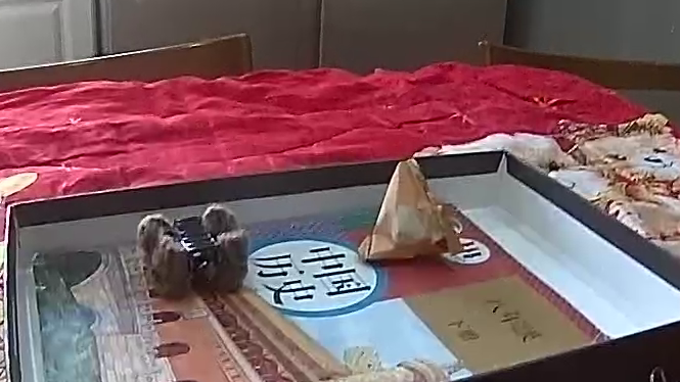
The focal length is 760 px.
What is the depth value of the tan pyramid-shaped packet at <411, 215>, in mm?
Estimated at 415 millimeters.
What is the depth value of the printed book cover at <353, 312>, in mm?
Estimated at 381 millimeters.
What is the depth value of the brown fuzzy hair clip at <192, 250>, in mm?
Estimated at 372 millimeters.
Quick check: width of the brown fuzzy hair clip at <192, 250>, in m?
Roughly 0.055 meters.
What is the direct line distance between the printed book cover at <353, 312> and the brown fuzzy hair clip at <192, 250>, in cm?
Looks like 8.5 centimeters.
